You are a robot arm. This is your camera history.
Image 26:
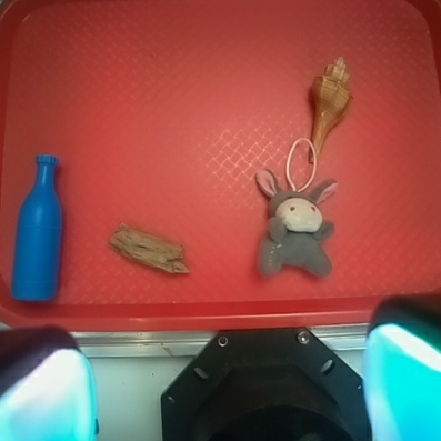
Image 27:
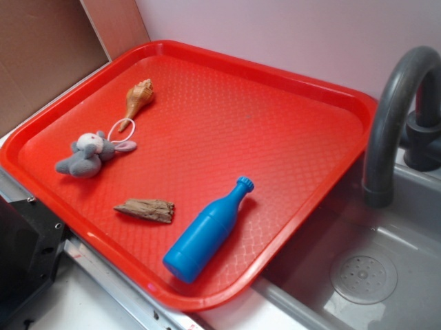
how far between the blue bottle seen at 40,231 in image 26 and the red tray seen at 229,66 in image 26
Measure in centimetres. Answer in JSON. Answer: {"estimate_cm": 20.7}
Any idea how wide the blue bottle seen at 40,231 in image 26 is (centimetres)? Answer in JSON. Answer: {"estimate_cm": 3.2}
